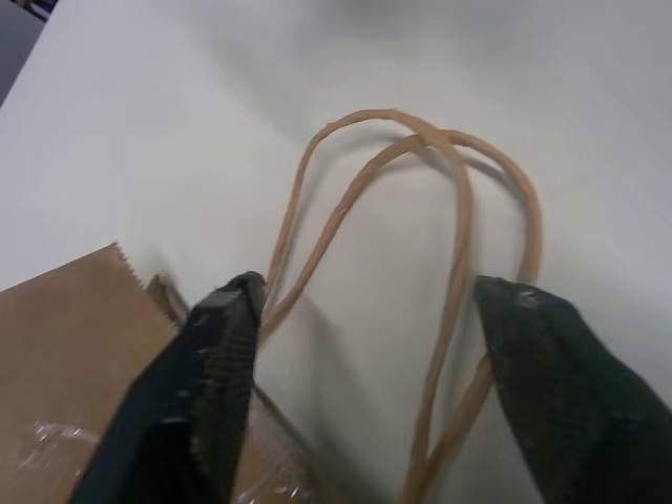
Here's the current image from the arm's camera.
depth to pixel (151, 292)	0.166 metres
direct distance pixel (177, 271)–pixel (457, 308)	0.114 metres
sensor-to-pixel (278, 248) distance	0.137 metres
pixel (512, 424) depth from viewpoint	0.082 metres
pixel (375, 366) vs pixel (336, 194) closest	Pixel (375, 366)
